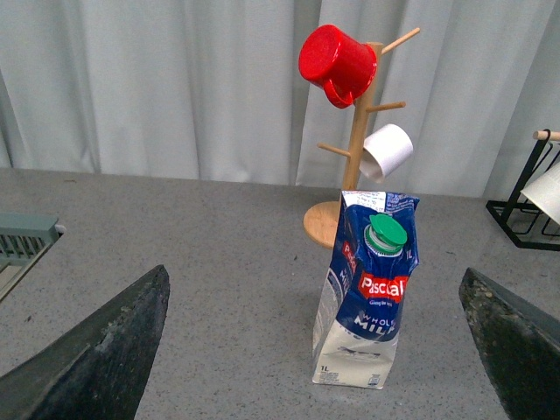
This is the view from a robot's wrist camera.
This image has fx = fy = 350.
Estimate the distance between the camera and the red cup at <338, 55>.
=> 0.385 m.
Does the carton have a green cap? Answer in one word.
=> Yes
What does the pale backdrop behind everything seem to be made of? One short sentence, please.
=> It seems to be made of fabric, like a curtain.
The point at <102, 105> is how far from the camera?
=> 0.636 m.
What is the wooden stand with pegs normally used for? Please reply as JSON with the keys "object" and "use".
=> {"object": "wooden stand with pegs", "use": "hanging mugs"}
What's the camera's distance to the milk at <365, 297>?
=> 0.268 m.
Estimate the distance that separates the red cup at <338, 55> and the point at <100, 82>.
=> 0.448 m.
